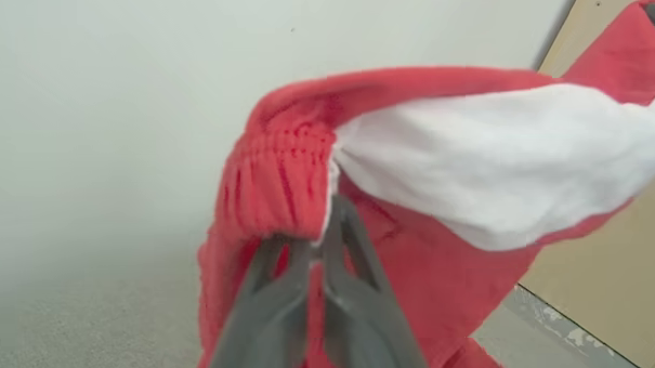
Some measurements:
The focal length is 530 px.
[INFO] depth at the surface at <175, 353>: 44 cm
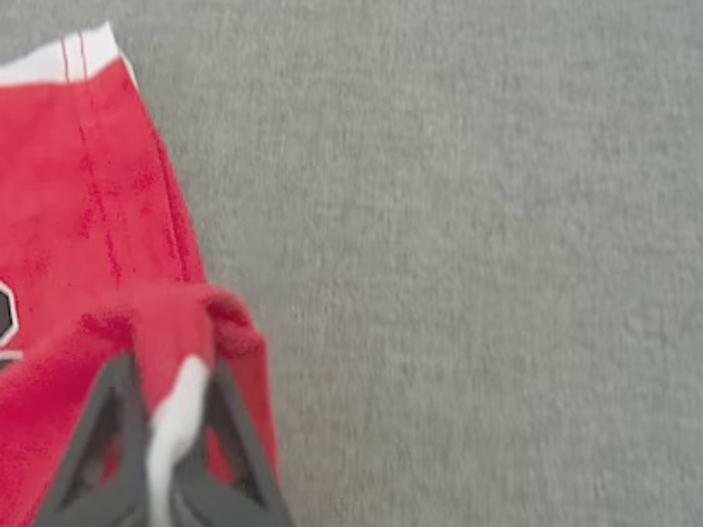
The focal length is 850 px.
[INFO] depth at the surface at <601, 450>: 21 cm
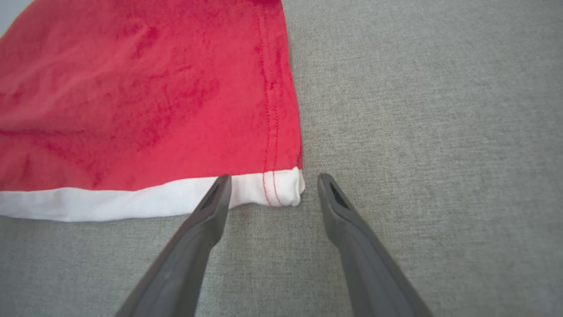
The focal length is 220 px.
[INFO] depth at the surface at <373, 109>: 12 cm
